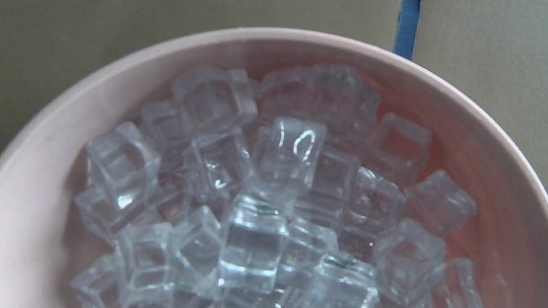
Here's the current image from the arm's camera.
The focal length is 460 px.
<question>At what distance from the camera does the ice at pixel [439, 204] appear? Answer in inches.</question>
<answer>7.6 in</answer>
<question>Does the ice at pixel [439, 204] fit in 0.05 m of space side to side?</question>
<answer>yes</answer>
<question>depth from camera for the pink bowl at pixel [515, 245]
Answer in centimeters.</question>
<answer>17.0 cm</answer>
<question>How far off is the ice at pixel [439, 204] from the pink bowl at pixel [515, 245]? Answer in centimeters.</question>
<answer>3.4 cm</answer>
